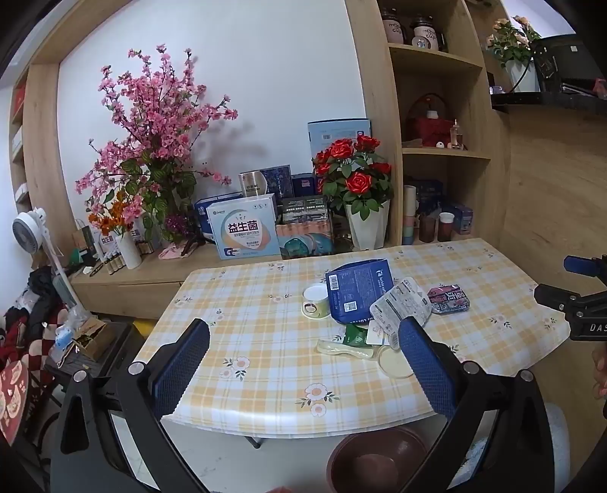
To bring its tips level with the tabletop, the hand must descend 30 cm.
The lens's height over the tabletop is 39 cm.
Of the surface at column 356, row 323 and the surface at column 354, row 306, the surface at column 354, row 306 is higher.
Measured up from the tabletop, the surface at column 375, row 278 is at 9 cm.
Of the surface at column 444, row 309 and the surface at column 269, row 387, the surface at column 269, row 387 is lower.
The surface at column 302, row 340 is 0 cm above the tabletop.
